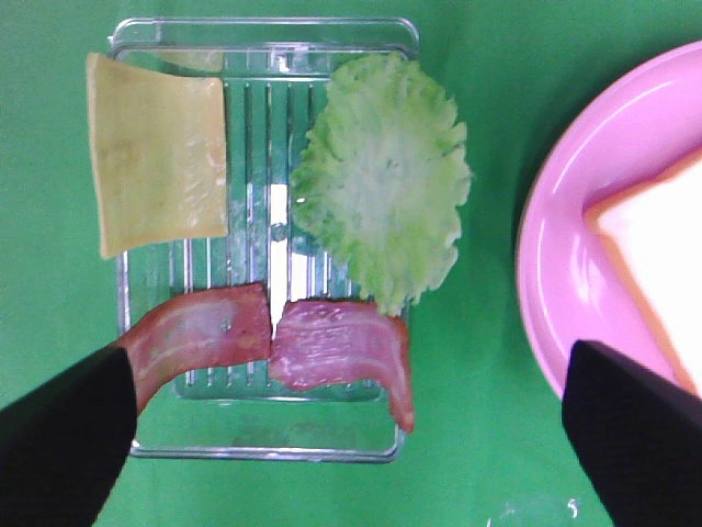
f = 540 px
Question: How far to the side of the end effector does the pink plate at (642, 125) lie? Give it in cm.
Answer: Maybe 14.8cm to the right.

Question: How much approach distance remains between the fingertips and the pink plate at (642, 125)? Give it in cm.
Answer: 17.1cm from the fingertips.

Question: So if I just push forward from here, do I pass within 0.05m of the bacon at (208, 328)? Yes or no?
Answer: no

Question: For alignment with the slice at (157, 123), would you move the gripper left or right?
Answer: It's left for the slice at (157, 123).

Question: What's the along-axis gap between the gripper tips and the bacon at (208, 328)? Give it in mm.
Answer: It's 157mm.

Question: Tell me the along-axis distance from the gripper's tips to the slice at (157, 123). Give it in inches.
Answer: 6.4in or so.

